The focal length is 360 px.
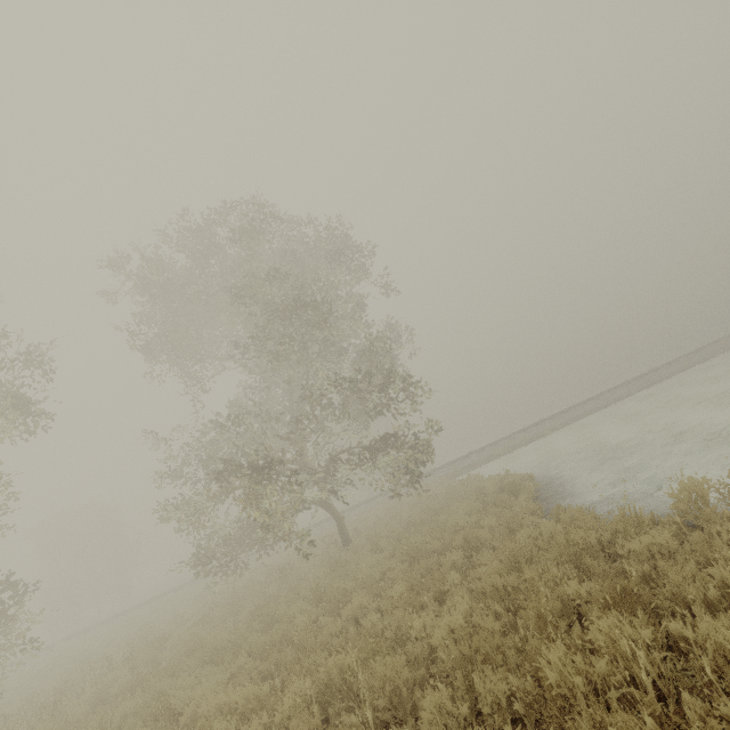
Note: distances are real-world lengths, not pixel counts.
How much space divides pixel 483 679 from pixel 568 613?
1.72m

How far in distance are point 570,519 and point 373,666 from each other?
15.9 feet

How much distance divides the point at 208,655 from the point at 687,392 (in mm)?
27215

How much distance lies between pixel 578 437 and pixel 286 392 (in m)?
17.5

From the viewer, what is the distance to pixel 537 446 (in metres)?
25.9

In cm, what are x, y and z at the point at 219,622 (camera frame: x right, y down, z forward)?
(-481, 851, 1207)

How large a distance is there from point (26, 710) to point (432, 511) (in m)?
13.4

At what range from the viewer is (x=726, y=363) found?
27.8m

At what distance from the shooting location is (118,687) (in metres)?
9.68

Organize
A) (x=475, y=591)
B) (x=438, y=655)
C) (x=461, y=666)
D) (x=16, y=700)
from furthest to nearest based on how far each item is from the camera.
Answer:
(x=16, y=700), (x=475, y=591), (x=438, y=655), (x=461, y=666)

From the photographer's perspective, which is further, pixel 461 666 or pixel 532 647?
pixel 461 666

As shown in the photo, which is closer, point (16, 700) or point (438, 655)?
point (438, 655)

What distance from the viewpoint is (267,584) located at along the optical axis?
1508 centimetres

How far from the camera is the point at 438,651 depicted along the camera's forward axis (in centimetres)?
489

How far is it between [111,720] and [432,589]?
6.78 metres

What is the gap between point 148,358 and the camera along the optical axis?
17500mm

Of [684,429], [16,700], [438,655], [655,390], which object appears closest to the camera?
[438,655]

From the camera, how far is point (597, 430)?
21.7 meters

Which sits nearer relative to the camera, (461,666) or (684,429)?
(461,666)

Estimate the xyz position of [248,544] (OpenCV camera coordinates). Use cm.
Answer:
(-522, 801, 1628)
